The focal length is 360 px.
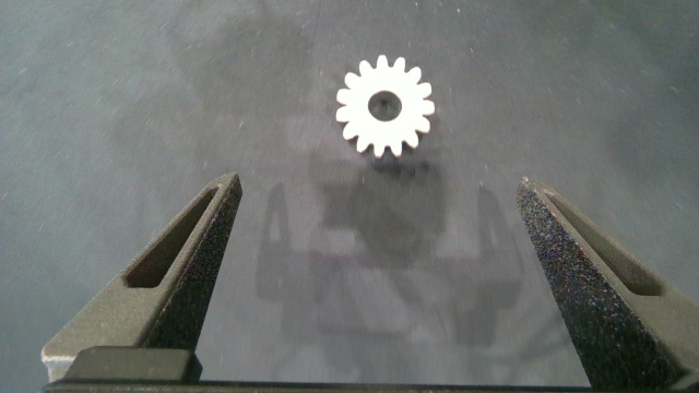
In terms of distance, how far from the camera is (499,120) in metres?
0.177

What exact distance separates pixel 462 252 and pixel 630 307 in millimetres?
108

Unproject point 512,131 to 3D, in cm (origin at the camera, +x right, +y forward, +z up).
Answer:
(8.2, 17.7, 3.2)

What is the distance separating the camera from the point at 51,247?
184 mm

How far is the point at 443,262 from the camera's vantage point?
0.180m

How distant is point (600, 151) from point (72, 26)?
0.275 m

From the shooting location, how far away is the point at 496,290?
0.180 meters

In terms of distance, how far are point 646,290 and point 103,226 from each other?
22.1 centimetres

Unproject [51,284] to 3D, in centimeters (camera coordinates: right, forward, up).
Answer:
(-15.7, 18.5, -4.7)

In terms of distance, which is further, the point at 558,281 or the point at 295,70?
the point at 295,70

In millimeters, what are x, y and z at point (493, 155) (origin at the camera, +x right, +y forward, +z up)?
(72, 177, 20)

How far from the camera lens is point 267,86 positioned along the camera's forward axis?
17.8 cm

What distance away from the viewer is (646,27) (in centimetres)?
17.4

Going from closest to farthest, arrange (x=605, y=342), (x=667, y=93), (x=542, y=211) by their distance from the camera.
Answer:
(x=605, y=342)
(x=542, y=211)
(x=667, y=93)

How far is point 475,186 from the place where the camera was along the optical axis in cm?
17.8

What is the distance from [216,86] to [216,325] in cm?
12.3

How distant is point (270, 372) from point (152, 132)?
13.9cm

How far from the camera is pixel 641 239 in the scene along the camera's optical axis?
178mm

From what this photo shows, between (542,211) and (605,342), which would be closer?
(605,342)

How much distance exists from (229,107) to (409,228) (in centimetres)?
11.0

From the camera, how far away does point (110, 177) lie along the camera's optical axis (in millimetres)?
182

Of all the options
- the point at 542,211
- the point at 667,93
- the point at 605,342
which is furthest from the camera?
the point at 667,93

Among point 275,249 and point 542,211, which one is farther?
point 275,249
